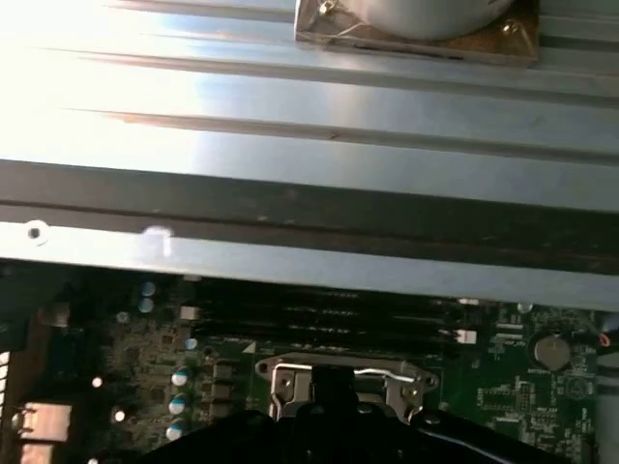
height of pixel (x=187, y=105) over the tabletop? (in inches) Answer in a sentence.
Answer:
Pixel (x=187, y=105) is 0.0 inches above the tabletop.
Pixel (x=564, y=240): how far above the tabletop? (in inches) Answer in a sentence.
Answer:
Measured up from the tabletop, pixel (x=564, y=240) is at 6.8 inches.
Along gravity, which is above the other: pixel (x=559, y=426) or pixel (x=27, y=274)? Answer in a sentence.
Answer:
Of pixel (x=559, y=426) and pixel (x=27, y=274), pixel (x=27, y=274) is higher.
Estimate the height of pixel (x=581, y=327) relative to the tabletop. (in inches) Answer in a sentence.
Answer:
Pixel (x=581, y=327) is 0.9 inches above the tabletop.
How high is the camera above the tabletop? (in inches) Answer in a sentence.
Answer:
The lens's height over the tabletop is 9.6 inches.
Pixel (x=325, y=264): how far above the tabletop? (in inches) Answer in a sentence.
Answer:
Pixel (x=325, y=264) is 6.8 inches above the tabletop.
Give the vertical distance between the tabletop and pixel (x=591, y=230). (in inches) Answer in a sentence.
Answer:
Measured up from the tabletop, pixel (x=591, y=230) is at 6.9 inches.
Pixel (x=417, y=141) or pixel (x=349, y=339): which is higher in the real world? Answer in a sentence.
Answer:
Of pixel (x=417, y=141) and pixel (x=349, y=339), pixel (x=349, y=339) is higher.
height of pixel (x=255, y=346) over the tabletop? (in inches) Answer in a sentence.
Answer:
Pixel (x=255, y=346) is 1.0 inches above the tabletop.
